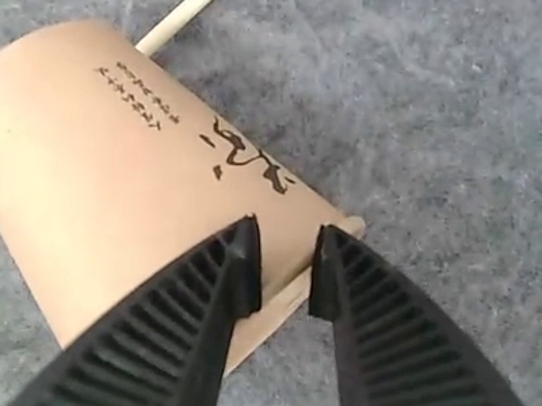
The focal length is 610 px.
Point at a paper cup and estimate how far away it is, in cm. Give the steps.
Position in the image: (103, 168)
Endpoints: (43, 311), (205, 104)
Span in the image = sqrt((205 - 43)^2 + (311 - 104)^2) = 263 px
Actual span: about 5.9 cm
Depth = focal length * actual span / span in the image = 610 * 5.9 / 263 = 13.7 cm
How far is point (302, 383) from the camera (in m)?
0.17
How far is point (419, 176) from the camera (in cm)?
17.2
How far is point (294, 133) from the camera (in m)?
0.18
